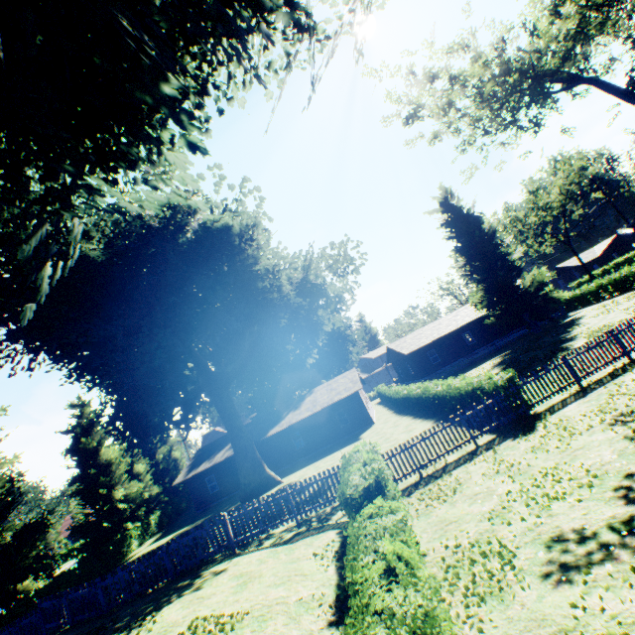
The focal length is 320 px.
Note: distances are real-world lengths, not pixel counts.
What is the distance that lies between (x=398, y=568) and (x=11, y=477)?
124 ft

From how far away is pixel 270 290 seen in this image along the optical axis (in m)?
21.3

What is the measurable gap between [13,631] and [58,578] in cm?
867

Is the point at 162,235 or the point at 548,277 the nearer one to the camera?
the point at 162,235

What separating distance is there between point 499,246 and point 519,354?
14.0 meters

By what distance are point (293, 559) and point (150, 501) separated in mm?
35212

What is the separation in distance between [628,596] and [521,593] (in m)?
1.46

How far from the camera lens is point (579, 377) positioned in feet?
42.8

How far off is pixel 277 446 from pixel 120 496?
54.2ft

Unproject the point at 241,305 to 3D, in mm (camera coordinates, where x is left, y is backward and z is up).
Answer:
(4942, -20672, 807)

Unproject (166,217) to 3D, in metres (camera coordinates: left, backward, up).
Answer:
(9.71, -20.38, 6.40)

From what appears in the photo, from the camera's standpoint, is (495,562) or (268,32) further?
(495,562)

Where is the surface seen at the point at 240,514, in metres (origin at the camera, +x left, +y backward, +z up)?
(2.91, -12.03, -7.46)

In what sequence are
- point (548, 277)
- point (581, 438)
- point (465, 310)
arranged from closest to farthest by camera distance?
point (581, 438) → point (548, 277) → point (465, 310)

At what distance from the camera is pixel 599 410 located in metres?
10.2

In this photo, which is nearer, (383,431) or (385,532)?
(385,532)

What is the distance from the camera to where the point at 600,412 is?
9.98 metres

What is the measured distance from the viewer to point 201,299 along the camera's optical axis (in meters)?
21.2

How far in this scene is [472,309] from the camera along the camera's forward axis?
42000 mm

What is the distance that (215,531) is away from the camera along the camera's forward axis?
39.2 ft

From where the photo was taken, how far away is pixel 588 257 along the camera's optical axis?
6738 cm

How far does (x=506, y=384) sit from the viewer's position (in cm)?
1307

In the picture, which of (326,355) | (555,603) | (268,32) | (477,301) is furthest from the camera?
(326,355)
